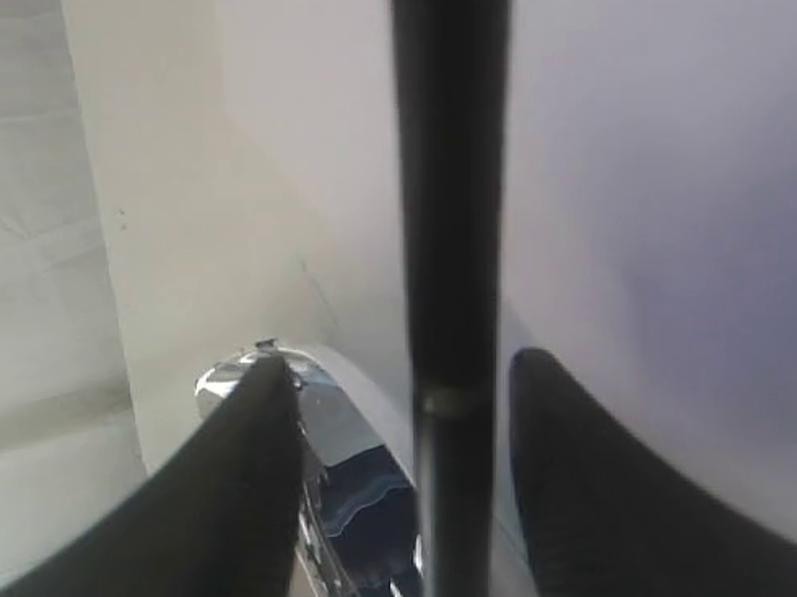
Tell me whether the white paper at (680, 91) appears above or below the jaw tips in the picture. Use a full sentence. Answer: In the picture, the white paper at (680, 91) is above the jaw tips.
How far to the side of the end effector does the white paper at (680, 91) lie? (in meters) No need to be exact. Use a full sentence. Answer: The lateral move that lines the hand up with the white paper at (680, 91) is 0.04 m to the right.
